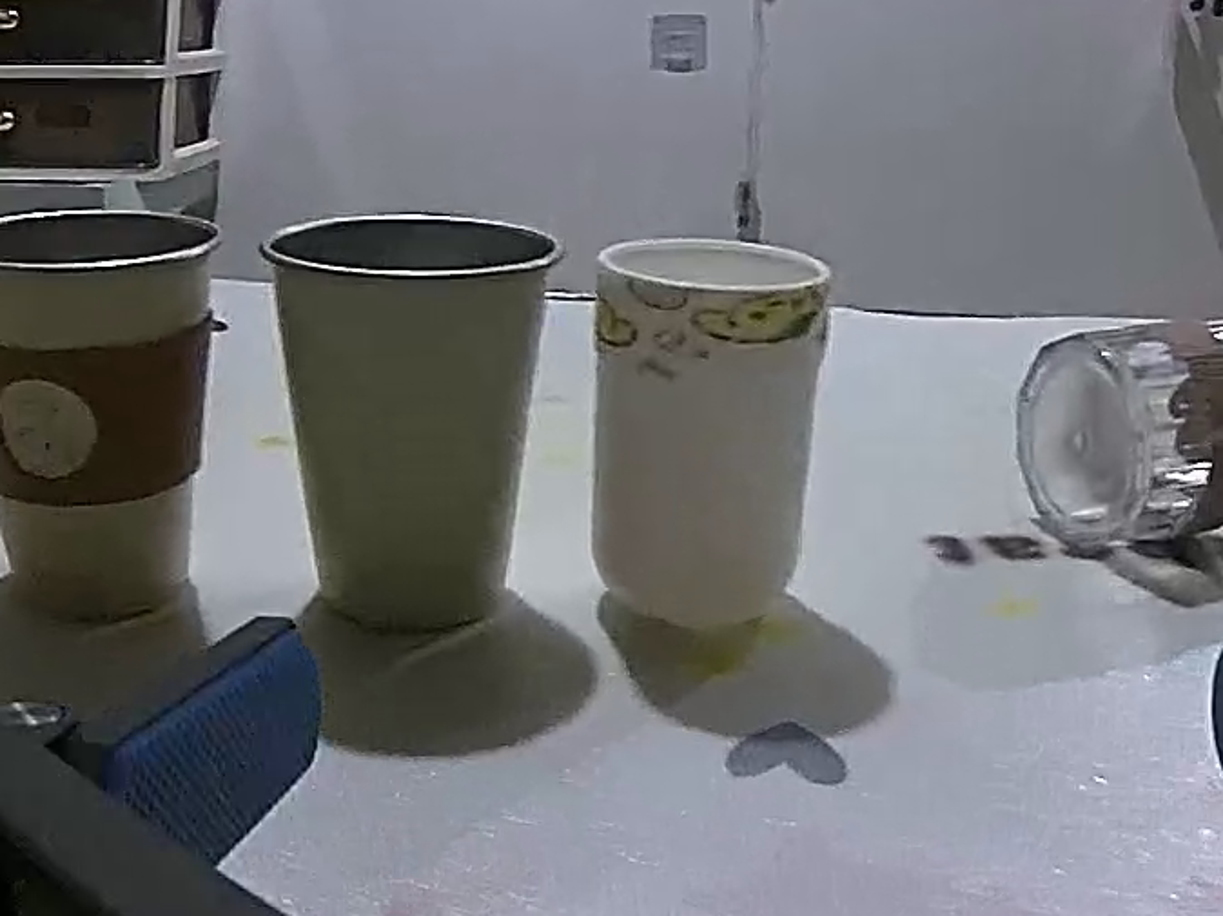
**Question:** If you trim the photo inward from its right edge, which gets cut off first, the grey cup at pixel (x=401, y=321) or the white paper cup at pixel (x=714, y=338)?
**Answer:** the white paper cup

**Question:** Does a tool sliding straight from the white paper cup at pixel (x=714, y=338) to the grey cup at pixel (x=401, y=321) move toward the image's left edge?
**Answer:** yes

